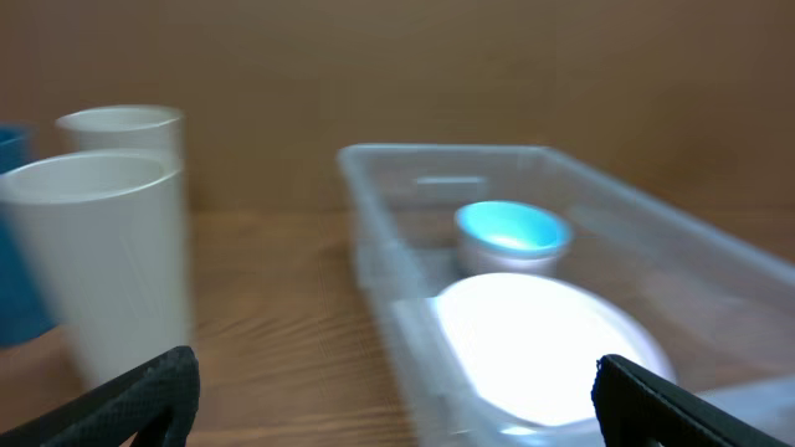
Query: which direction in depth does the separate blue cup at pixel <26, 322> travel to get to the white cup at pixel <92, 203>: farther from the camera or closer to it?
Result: closer
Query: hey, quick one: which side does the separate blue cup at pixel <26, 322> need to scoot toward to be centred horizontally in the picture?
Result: right
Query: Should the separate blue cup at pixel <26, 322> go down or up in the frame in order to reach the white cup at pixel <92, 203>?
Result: up
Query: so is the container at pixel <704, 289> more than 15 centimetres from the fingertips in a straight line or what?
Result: Yes
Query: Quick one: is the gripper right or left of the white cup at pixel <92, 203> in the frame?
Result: right
